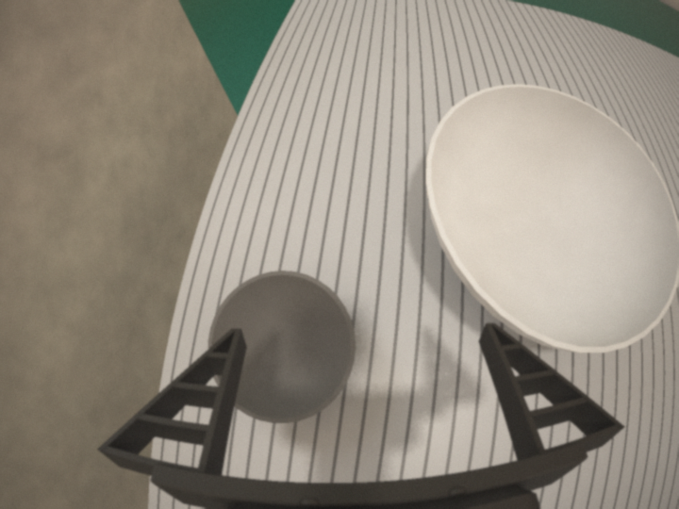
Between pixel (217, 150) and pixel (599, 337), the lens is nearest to pixel (599, 337).
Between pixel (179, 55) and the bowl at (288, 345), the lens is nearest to the bowl at (288, 345).
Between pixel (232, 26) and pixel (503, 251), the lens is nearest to pixel (503, 251).
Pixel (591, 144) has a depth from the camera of 0.206 m.
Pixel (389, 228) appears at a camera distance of 0.241 m.
